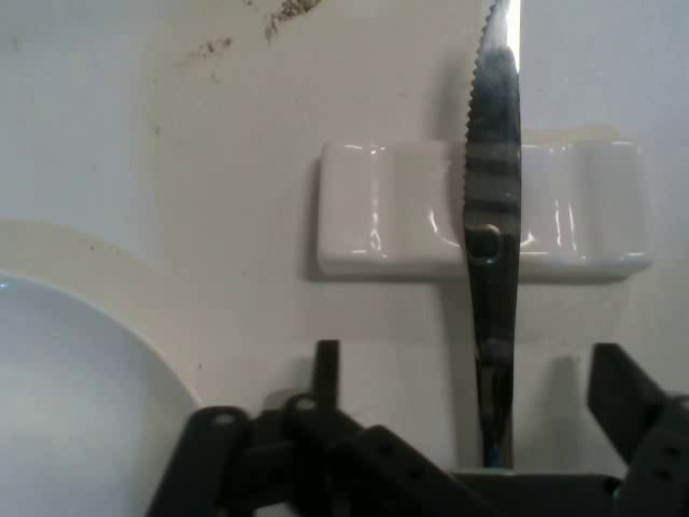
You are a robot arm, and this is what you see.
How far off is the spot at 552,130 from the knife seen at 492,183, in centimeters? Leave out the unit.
3.9
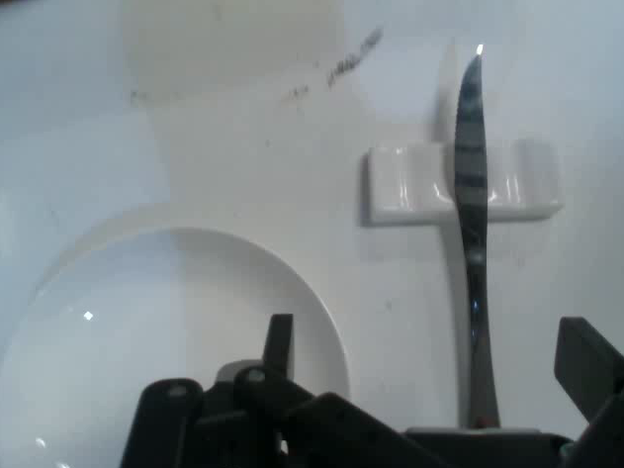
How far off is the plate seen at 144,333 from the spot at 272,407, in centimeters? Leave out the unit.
22.4
